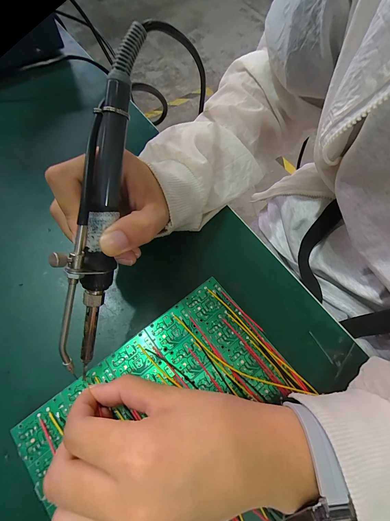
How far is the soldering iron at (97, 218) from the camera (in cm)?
14.4
